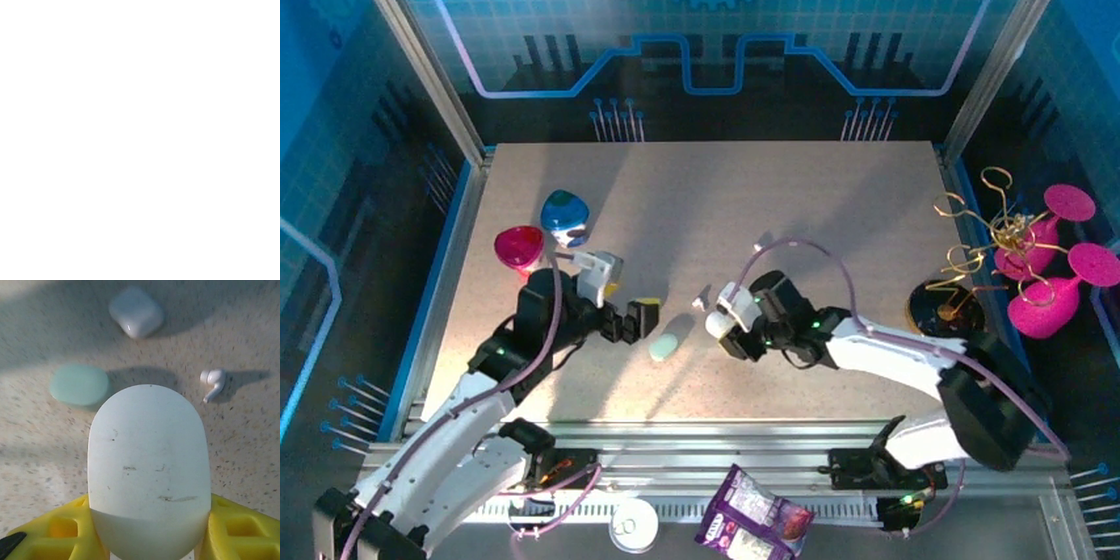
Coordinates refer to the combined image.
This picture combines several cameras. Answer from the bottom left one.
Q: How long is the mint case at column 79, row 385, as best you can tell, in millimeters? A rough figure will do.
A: about 57 mm
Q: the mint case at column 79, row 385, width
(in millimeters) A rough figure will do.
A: about 41 mm
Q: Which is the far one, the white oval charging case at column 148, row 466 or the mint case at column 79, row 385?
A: the mint case
